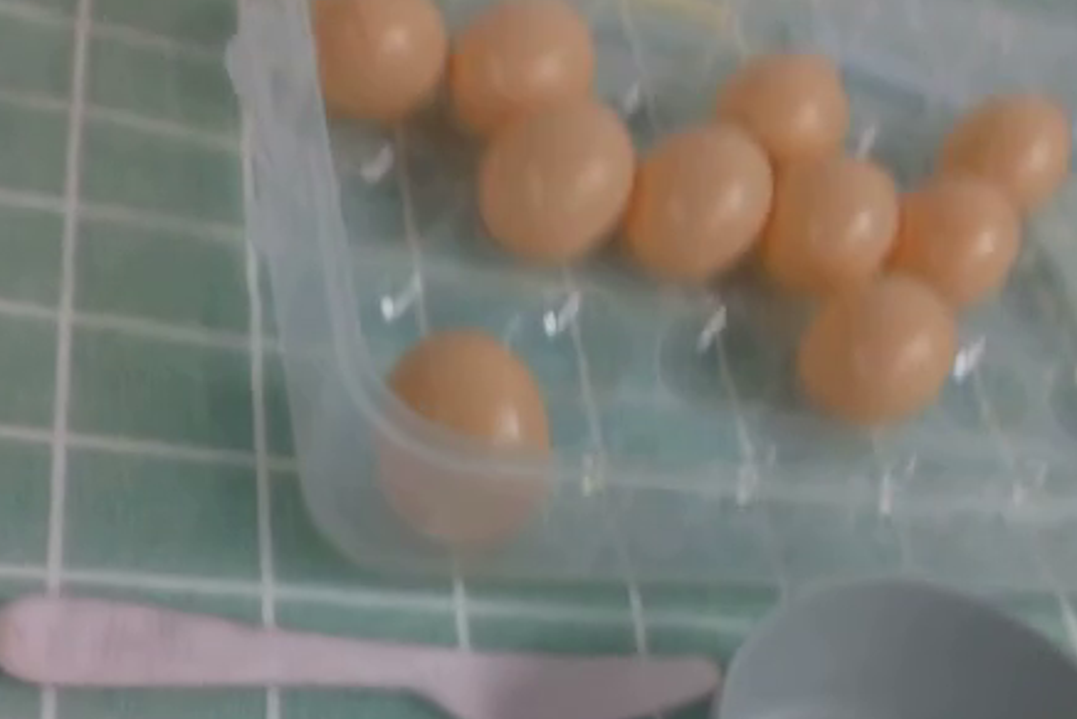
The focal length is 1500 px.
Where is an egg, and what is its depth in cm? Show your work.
Location: (524, 55)
Edge pixels: (451, 86), (588, 31)
Apparent size = sqrt((588 - 451)^2 + (86 - 31)^2) = 148 px
Physical size: about 4.3 cm
Distance = focal length * physical size / apparent size = 1500 * 4.3 / 148 = 43.6 cm
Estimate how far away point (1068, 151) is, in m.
0.508
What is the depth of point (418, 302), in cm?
40.6
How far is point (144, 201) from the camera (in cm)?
40.6
